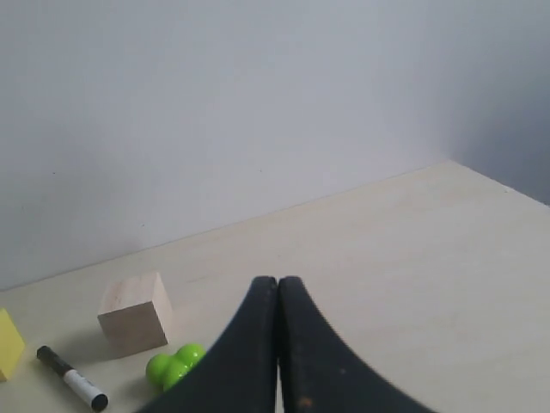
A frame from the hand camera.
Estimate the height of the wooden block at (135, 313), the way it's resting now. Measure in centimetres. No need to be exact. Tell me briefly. It's 6 cm tall.
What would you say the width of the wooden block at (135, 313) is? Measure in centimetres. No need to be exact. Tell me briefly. 8 cm or so.
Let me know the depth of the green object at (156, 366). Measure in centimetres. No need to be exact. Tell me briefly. The depth is 40 cm.
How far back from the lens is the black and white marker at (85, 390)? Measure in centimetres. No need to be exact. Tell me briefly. That's 41 cm.
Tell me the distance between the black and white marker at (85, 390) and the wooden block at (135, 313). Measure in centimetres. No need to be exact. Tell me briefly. 8 cm
